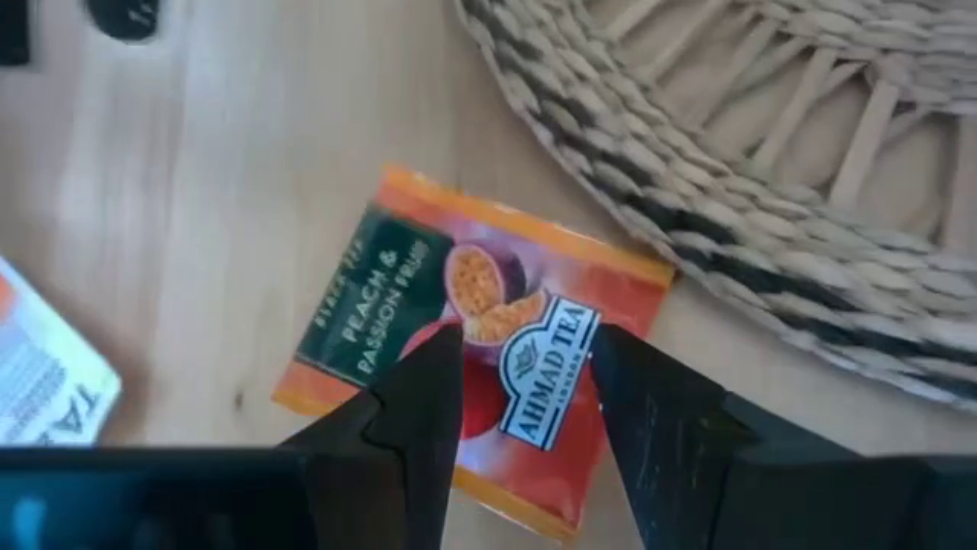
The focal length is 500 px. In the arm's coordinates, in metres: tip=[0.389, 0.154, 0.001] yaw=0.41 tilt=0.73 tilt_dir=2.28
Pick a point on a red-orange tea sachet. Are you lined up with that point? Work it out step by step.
Red-orange tea sachet: pixel (473, 329)
Going straight down, the gripper lands at: (546, 368)
Error right in the picture ≈ -0.017 m
Error up in the picture ≈ 0.011 m
Picture right, in the arm's axes = (cos(yaw), sin(yaw)) = (cos(0.41), sin(0.41)) = (0.917, 0.399)
Picture up, in the arm's axes = (-sin(yaw), cos(yaw)) = (-0.399, 0.917)
Move = error right × picture right + error up × picture up = -0.017 × (0.917, 0.399) + 0.011 × (-0.399, 0.917) = (-0.020, 0.003) m
Target = tip + move = (0.389, 0.154) + (-0.020, 0.003) = (0.369, 0.157) m
Length of the move = √((-0.020)² + 0.003²) = 0.02022 m
Lined up (within 0.02 m)? 0.02022 ≥ 0.02, so no
